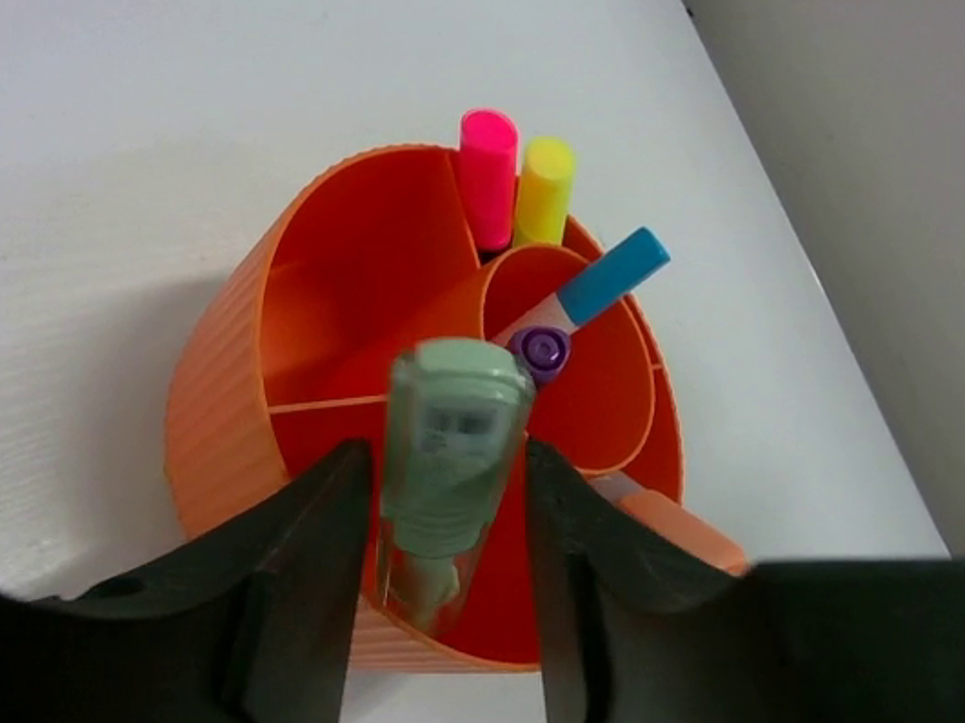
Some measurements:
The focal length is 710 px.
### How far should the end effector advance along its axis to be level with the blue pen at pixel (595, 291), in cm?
5.6 centimeters.

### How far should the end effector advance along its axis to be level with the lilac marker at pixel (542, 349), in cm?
1.5 centimeters.

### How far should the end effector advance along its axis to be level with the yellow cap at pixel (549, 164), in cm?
10.0 centimeters.

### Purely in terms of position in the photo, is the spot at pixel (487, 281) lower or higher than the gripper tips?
Higher.

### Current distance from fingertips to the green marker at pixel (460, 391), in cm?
2.5 centimeters.

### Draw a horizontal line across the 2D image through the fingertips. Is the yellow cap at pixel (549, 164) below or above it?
Above.

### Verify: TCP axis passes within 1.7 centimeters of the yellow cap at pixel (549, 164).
No.

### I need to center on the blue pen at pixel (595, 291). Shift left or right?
Right.

